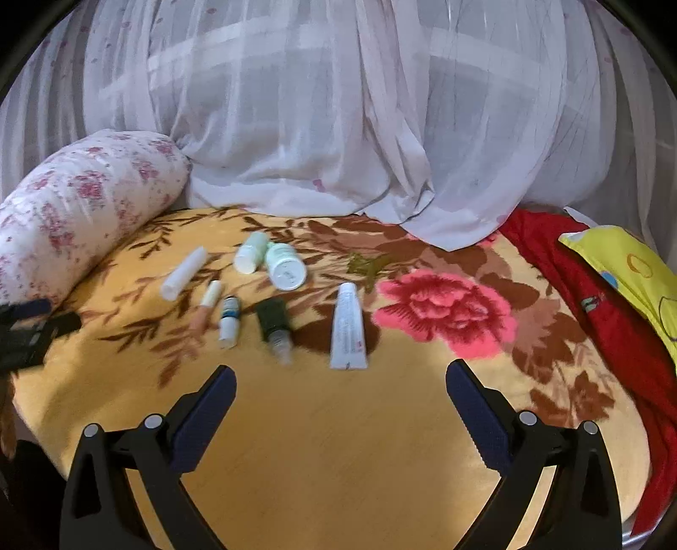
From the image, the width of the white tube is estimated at 35 mm.
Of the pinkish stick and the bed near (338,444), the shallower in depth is the bed.
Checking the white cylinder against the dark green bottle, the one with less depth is the dark green bottle.
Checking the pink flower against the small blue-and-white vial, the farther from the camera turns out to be the pink flower.
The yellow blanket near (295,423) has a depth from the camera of 199 mm.
